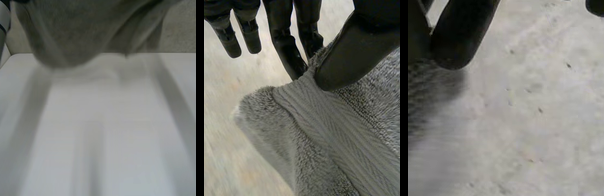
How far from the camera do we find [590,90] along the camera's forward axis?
74.3cm

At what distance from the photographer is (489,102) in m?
0.673

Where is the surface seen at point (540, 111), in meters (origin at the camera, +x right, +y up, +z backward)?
(0.059, -0.024, -0.689)

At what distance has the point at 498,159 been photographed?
0.622 metres

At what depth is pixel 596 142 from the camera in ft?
2.259

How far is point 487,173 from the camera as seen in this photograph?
0.606 meters

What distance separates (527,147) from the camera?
2.128ft

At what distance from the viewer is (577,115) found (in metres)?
0.706

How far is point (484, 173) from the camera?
0.604m

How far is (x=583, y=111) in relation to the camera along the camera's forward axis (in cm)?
71.3
